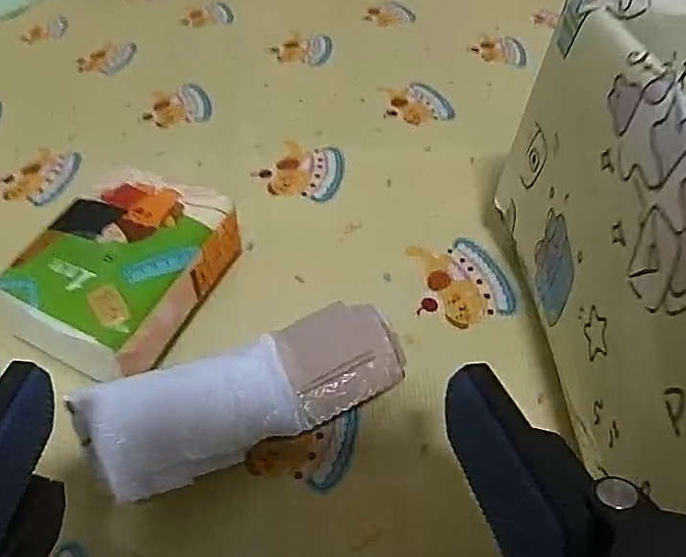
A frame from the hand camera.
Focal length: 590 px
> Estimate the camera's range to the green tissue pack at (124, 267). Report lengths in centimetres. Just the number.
16.8
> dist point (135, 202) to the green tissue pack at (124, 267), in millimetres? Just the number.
32
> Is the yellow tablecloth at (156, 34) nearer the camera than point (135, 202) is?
no
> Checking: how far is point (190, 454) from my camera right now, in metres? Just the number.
0.141
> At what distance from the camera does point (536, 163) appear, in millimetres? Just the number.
177
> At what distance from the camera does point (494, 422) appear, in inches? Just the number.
3.8
